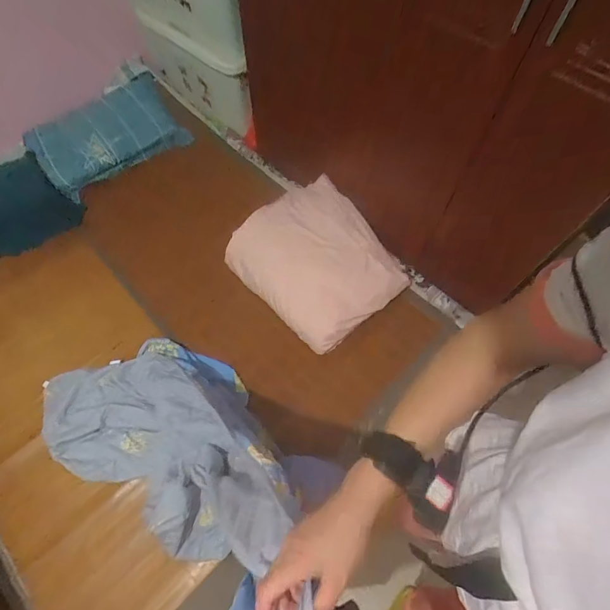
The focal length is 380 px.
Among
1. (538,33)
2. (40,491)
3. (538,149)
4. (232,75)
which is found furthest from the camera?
(232,75)

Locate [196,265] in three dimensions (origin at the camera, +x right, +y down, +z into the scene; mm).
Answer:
(-428, -156, 1489)

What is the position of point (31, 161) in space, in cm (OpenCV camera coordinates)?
(-111.6, -58.9, 154.2)

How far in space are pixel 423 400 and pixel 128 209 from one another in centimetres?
142.7

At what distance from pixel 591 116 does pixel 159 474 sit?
1.336 meters

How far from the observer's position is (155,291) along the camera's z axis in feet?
4.857

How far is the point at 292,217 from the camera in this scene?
1.367 meters

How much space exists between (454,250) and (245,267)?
0.711 m

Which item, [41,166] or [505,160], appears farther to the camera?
[41,166]

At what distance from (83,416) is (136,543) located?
0.408 meters

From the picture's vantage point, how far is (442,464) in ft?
1.184

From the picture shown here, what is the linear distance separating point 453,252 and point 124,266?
1.206m

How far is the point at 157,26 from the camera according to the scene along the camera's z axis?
1496 millimetres

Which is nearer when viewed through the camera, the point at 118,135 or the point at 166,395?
the point at 166,395

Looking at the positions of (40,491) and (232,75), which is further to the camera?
(232,75)

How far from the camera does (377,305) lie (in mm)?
1336

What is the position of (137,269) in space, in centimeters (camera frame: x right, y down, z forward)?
(-65.3, -14.0, 147.2)

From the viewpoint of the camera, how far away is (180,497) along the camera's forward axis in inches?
38.65

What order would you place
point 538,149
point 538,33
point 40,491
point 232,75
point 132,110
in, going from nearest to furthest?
point 538,33, point 538,149, point 40,491, point 232,75, point 132,110

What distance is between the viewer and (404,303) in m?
1.352

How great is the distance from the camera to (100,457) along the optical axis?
113.7 cm

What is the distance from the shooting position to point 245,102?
1563mm

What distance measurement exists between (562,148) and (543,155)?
0.038 meters
